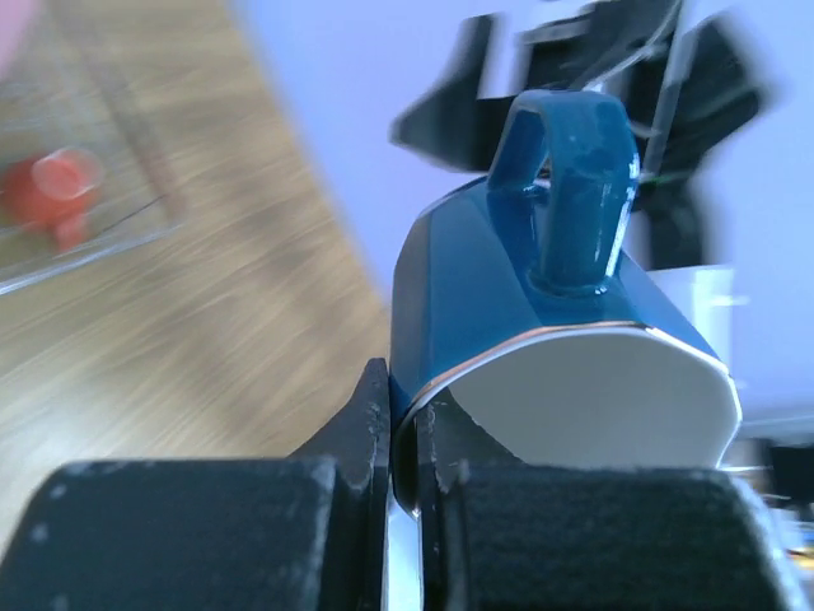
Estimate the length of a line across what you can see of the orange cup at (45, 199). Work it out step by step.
Physical size: about 7.3 cm
Edges: (38, 231), (58, 151)
Size in pixels = sqrt((58 - 38)^2 + (231 - 151)^2) = 82 px
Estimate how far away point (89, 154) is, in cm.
51.4
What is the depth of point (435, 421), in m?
0.095
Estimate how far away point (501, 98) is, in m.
0.324
